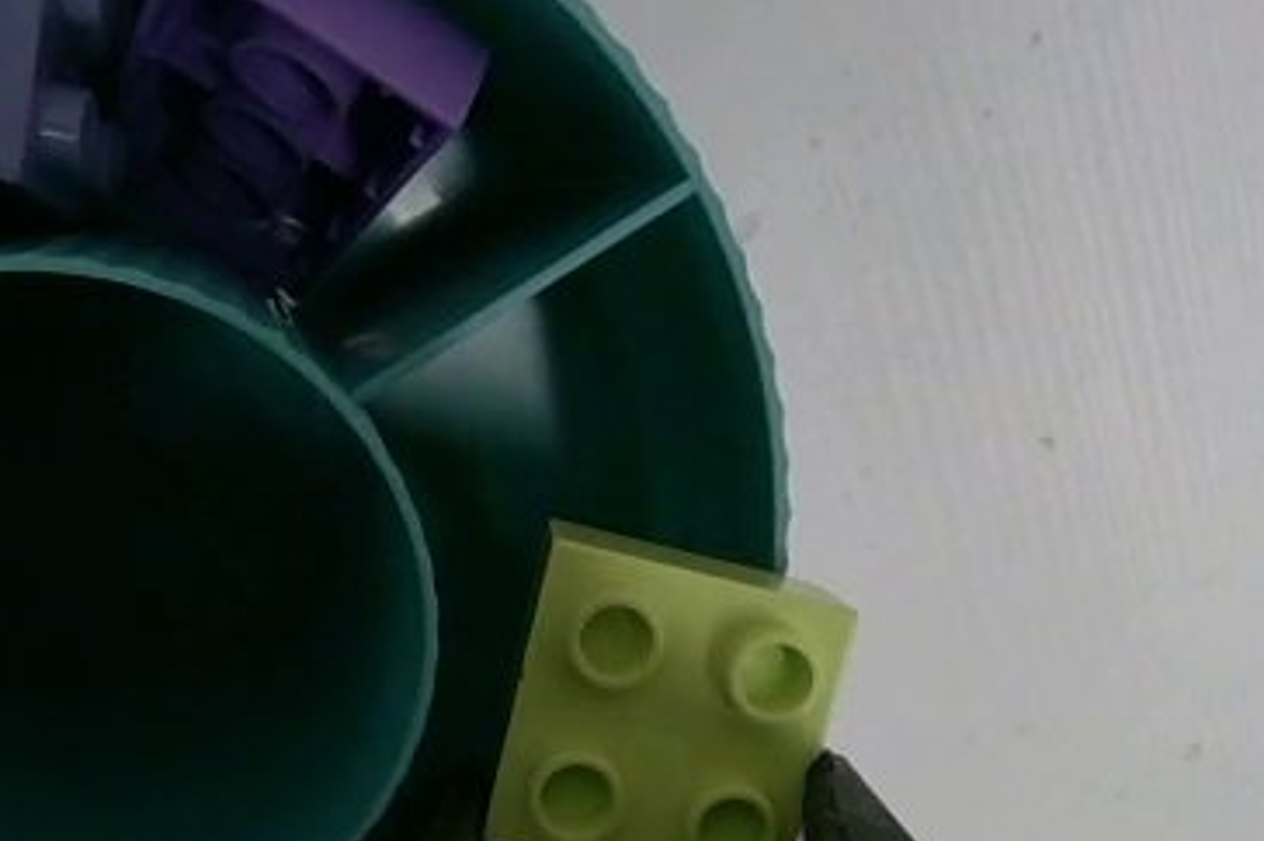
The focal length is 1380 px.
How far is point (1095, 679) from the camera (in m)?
0.30
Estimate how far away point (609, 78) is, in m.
0.14
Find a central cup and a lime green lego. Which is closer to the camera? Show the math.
Central cup: at (22, 595), depth ≈ 18.3 cm
Lime green lego: at (678, 675), depth ≈ 13.5 cm
Compare the depths: 13.5 < 18.3
Closer to the camera: lime green lego
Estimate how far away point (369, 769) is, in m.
0.13
